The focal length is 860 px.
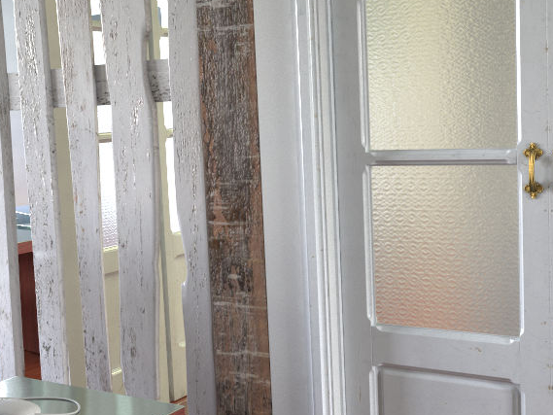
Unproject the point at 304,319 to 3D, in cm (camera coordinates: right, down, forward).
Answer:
(7, 28, 218)

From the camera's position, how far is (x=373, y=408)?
7.12 ft

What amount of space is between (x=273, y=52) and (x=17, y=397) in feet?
3.39

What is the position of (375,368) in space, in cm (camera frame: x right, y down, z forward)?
(25, 41, 216)

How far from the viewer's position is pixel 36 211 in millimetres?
2724

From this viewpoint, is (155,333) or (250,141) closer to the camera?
(250,141)

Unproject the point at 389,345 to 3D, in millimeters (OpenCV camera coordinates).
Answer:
(277, 339, 2117)

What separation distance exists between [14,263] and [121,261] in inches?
18.9

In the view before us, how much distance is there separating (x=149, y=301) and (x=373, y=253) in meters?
0.74

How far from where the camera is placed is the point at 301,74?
2.08 m

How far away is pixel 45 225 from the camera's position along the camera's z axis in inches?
107

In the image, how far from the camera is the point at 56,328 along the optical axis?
274 cm

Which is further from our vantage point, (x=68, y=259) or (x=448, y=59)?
(x=68, y=259)

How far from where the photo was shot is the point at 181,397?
3.81 metres

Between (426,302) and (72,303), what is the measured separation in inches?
60.0

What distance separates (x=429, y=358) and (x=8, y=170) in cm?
151

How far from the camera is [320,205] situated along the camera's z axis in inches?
82.9

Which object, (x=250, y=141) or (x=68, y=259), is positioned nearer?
(x=250, y=141)

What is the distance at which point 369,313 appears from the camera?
7.03 ft

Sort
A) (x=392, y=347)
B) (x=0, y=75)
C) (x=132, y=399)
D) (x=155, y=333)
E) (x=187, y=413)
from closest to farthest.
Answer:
(x=132, y=399) → (x=392, y=347) → (x=155, y=333) → (x=0, y=75) → (x=187, y=413)

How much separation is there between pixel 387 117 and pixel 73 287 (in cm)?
154

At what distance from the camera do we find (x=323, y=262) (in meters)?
2.12

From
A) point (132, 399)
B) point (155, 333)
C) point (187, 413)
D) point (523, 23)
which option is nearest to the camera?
point (132, 399)
